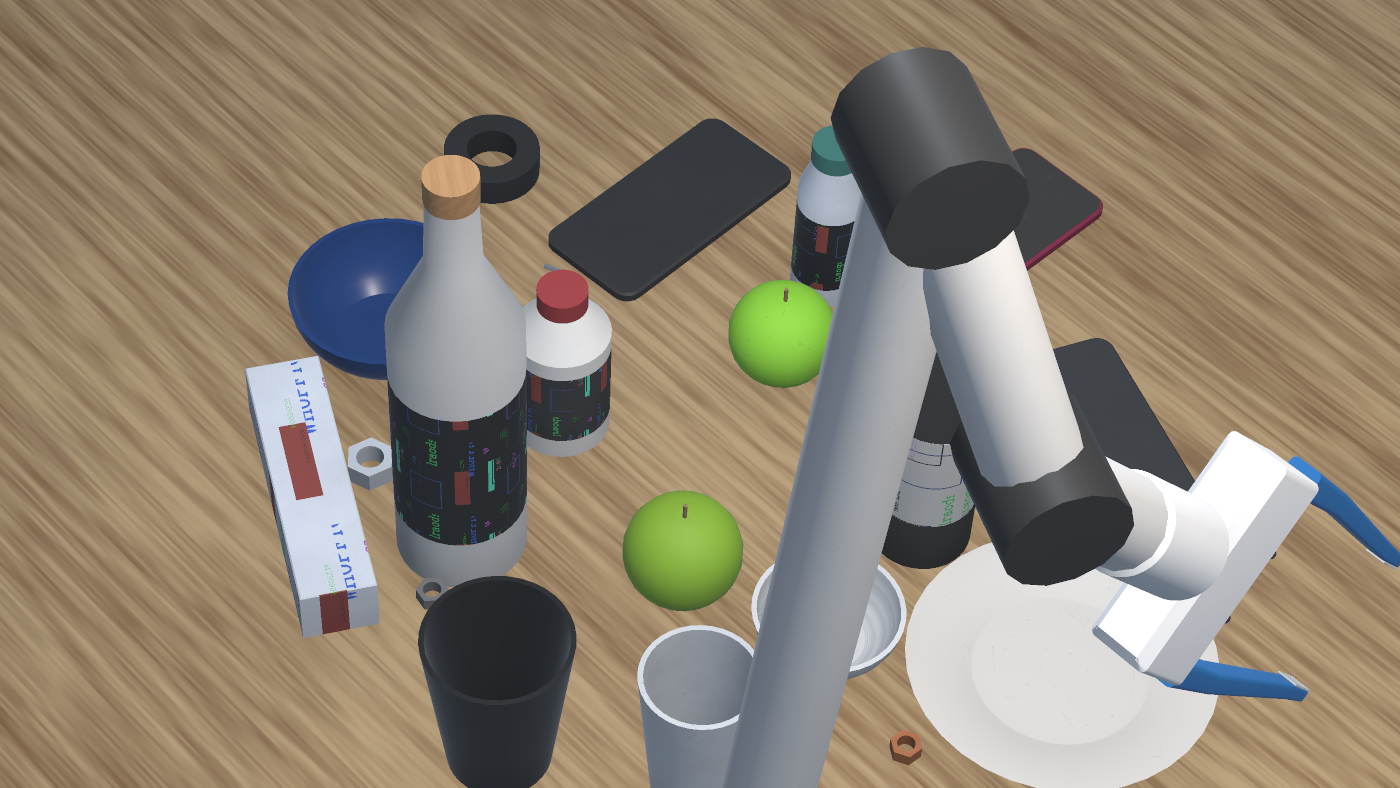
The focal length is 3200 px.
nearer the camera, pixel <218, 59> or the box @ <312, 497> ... the box @ <312, 497>
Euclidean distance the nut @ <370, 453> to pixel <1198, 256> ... 0.54 m
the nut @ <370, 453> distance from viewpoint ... 1.89 m
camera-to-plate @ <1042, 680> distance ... 1.81 m
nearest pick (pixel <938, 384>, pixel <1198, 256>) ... pixel <938, 384>
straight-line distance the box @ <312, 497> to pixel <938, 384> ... 0.37 m
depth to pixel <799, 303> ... 1.91 m
